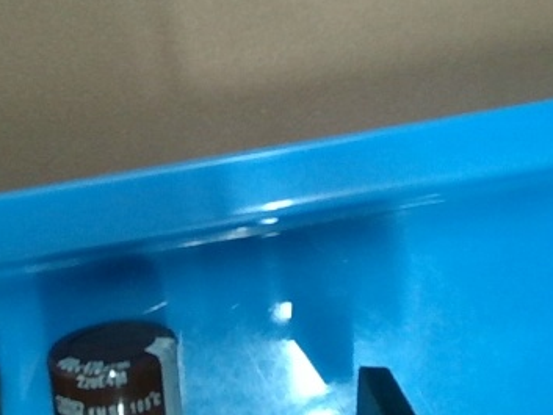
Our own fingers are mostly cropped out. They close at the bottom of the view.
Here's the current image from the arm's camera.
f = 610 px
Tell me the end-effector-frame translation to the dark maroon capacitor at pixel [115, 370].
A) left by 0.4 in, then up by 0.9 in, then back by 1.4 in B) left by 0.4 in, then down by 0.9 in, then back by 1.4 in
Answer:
A
